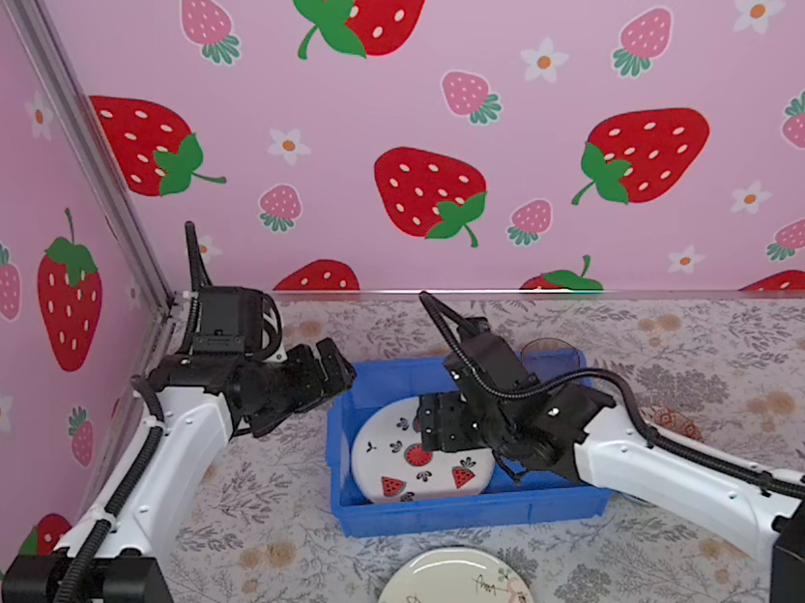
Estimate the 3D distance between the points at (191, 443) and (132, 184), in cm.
70.1
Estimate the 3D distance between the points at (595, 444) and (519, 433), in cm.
9.3
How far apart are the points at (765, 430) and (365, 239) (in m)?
0.706
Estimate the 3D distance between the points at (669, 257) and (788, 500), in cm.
78.0
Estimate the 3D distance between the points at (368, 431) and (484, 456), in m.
0.173
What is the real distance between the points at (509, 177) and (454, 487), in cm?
48.6
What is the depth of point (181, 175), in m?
1.083
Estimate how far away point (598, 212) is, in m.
1.154
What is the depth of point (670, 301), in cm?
124.1
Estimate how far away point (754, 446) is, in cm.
104.8
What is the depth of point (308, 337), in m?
1.189
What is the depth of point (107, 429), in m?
1.116
